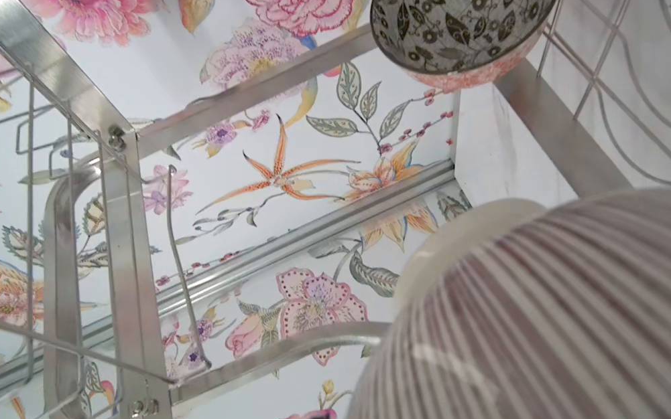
Point (428, 63) sits 12.2 in from the camera.
From the viewpoint of this photo, point (72, 110) is 12.7 in away.
Measured from the camera, the closer of point (72, 284) and point (533, 268) is point (533, 268).
Between point (342, 75) and point (251, 285), the one closer to the camera is point (342, 75).
The Euclidean distance from point (72, 110) to point (342, 75) measures 12.3 in.
